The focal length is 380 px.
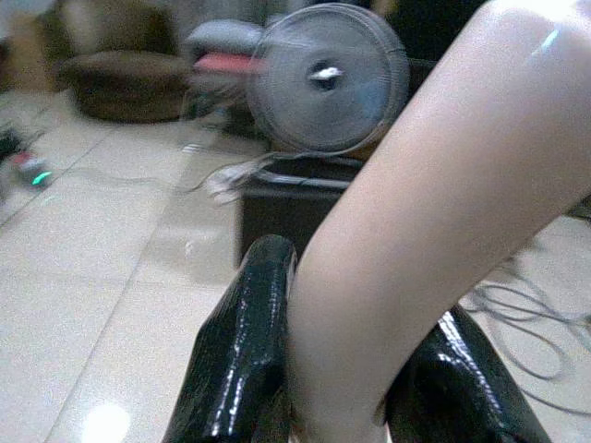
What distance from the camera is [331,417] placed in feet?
0.210

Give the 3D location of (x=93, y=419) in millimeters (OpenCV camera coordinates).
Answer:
(-419, 423, 780)

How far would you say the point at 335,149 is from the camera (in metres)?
1.054

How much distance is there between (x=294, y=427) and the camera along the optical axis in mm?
69

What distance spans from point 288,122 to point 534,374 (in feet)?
3.011

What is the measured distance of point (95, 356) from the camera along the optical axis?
0.883 metres

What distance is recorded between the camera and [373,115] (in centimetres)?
102.5

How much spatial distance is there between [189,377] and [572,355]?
127.3cm

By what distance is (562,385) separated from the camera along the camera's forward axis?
0.932 metres

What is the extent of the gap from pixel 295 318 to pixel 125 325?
3.361 ft

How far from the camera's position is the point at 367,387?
2.42 inches

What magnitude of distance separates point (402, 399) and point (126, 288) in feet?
3.658

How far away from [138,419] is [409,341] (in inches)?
35.59

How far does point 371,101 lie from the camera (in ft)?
3.342

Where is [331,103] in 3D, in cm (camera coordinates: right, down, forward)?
(10.2, -30.9, 102.5)

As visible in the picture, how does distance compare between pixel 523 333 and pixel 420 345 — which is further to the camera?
pixel 523 333

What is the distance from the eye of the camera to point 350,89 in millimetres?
1016

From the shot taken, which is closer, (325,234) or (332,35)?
(325,234)

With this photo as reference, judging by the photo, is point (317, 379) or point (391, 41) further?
point (391, 41)

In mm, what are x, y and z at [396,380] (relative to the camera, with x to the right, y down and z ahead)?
(17, 27, 62)

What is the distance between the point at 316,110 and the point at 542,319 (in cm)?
90.9
